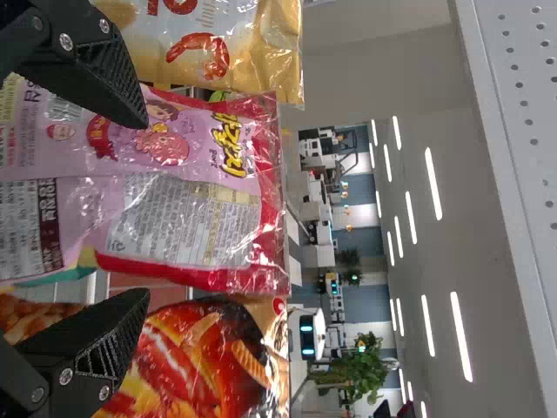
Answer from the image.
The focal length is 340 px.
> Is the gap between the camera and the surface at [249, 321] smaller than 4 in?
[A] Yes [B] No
[B]
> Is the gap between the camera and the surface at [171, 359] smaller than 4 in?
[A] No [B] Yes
[A]
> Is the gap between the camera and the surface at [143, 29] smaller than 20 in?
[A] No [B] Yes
[B]
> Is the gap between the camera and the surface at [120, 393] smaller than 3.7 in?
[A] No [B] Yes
[A]
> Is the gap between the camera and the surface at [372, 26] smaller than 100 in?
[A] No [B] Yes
[B]
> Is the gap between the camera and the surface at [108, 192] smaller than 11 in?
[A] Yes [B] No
[A]
